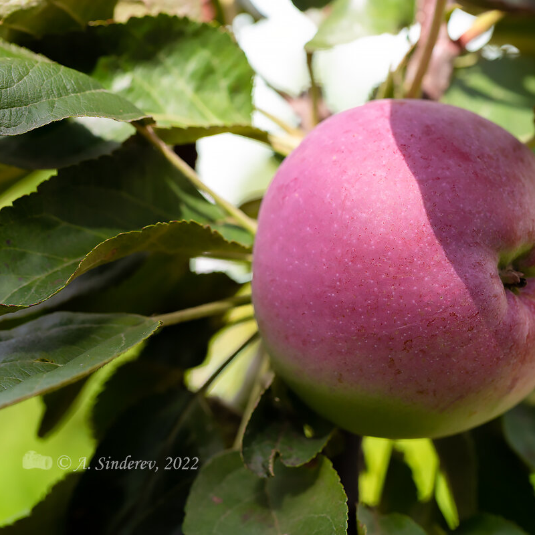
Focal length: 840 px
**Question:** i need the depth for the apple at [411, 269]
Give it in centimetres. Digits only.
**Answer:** 15.0

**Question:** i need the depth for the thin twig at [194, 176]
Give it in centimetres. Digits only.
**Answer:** 19.2

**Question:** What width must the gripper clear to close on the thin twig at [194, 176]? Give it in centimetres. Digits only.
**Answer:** 0.2

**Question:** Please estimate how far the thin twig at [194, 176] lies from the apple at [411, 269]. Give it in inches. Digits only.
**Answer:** 2.6

